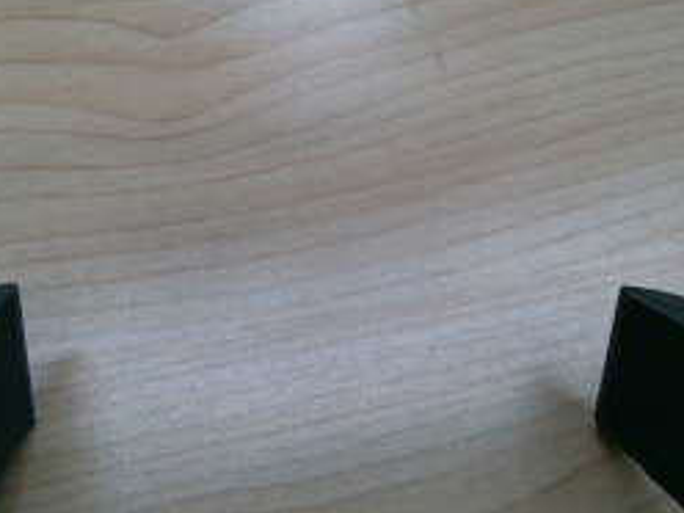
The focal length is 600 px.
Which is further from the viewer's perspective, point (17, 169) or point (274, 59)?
point (274, 59)

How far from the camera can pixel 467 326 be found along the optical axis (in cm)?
10.8

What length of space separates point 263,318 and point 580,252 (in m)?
0.061

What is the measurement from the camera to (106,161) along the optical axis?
0.115 meters

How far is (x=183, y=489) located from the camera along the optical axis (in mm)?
89

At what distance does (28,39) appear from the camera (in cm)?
12.8

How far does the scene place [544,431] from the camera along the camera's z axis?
0.101m

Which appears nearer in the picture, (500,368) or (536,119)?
(500,368)

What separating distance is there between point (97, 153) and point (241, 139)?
0.096ft

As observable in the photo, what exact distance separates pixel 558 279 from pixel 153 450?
0.077 meters

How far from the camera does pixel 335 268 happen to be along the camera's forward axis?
110 mm

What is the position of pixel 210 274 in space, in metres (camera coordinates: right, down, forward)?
(-0.024, 0.003, 0.107)

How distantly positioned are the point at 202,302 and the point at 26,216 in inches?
1.53

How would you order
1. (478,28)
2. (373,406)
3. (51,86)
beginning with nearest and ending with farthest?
(373,406), (51,86), (478,28)

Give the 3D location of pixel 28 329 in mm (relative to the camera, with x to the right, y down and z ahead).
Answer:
(-54, 13, 97)

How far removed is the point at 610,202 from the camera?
0.124 m

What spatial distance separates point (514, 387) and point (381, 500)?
0.097 ft

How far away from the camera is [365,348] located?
0.104 metres

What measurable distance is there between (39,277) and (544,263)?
93mm

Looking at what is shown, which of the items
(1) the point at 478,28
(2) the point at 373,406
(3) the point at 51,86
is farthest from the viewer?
(1) the point at 478,28

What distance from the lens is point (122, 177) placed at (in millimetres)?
114

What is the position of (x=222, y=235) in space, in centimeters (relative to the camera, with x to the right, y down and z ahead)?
(-2.3, -0.4, 11.0)

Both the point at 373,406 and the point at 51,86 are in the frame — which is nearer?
the point at 373,406
